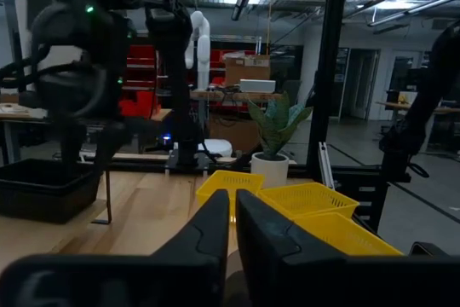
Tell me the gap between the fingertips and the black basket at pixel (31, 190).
Approximately 38.6 cm.

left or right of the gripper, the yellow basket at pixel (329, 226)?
Right.

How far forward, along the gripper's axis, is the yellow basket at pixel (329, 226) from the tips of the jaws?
Approximately 29.7 cm.

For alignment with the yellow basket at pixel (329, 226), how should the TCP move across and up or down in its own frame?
Right by 18.7 cm, then down by 21.2 cm.

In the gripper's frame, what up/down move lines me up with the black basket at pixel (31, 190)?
Down by 12.3 cm.

